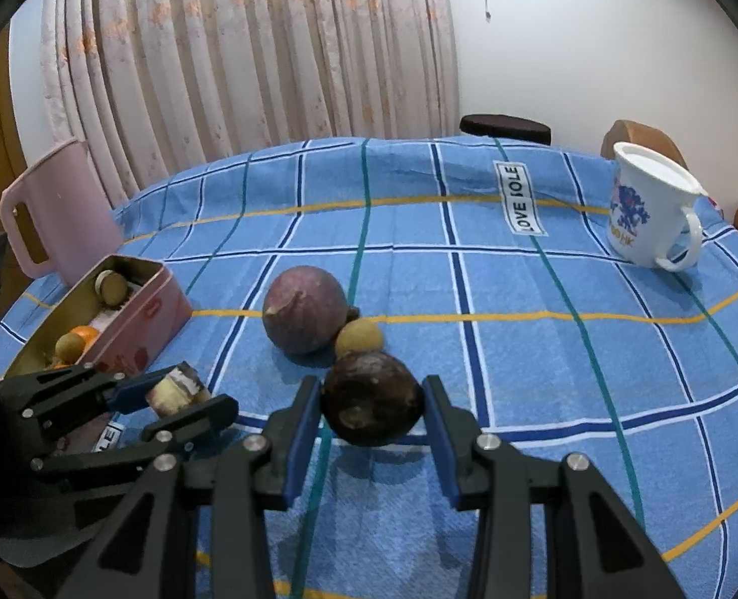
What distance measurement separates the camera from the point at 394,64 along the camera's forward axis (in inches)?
57.98

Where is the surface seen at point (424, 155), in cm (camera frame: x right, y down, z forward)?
(5.7, -15.0, 29.2)

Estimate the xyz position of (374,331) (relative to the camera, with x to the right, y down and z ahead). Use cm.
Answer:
(0.3, 1.7, 16.3)

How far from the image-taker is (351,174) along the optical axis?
0.31 m

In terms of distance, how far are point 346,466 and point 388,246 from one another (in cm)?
17.7

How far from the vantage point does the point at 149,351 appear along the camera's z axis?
18.4cm

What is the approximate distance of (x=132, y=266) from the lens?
0.773 ft

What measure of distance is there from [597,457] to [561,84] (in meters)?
2.52

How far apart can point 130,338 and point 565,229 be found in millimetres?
384

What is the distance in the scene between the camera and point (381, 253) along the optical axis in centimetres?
24.6

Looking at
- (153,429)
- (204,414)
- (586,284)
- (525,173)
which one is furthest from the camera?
(525,173)

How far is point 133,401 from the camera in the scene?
0.12 meters

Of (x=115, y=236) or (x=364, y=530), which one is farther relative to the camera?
(x=115, y=236)

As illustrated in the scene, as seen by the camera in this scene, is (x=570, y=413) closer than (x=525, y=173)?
Yes

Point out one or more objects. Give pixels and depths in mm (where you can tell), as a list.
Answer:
- dark round brown fruit (372,398): 104 mm
- pink pitcher (59,210)
- white printed mug (650,210)
- blue plaid tablecloth (529,365): 149 mm

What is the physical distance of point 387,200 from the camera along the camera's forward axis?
30.4 centimetres

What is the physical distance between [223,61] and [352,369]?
1.34m

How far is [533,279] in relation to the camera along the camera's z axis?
0.663 feet
